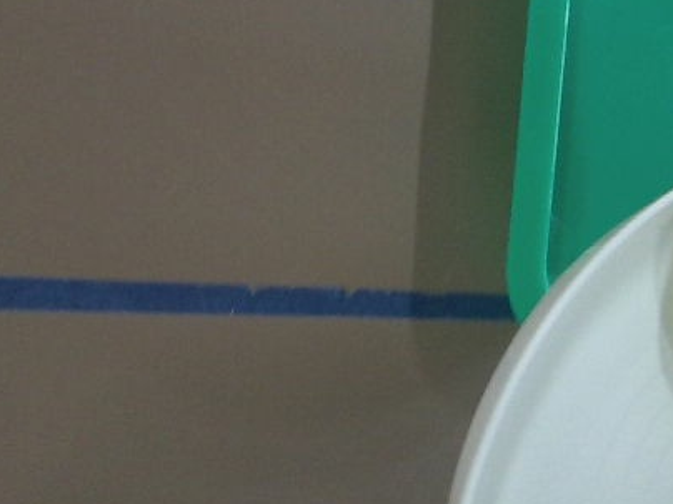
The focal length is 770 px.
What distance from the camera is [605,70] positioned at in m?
0.271

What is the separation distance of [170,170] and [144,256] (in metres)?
0.029

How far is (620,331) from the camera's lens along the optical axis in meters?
0.166

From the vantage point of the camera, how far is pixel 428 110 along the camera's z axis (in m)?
0.265

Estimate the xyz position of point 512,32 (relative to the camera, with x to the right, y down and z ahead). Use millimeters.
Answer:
(63, -79, 269)

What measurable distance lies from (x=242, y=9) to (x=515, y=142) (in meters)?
0.107

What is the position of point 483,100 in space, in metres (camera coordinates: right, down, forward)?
(0.052, -0.054, 0.270)

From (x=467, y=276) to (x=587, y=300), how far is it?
0.386 feet

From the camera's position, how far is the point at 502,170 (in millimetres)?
276

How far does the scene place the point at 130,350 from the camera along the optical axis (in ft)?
0.832

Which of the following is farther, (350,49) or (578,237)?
(578,237)

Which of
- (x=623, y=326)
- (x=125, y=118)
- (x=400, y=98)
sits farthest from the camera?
(x=400, y=98)

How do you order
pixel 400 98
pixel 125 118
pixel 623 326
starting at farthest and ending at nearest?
pixel 400 98
pixel 125 118
pixel 623 326

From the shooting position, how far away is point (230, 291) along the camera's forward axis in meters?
0.259

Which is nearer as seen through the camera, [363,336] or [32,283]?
[32,283]

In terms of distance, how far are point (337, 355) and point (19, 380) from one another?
100 mm

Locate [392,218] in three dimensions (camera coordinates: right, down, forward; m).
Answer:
(0.019, -0.012, 0.269)

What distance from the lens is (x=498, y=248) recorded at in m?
0.281

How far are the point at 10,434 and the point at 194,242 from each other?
3.14 inches

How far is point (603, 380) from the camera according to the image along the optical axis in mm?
165

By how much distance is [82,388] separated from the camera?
25.1 cm

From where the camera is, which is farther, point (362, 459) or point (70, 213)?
point (362, 459)

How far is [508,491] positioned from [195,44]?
0.529 ft
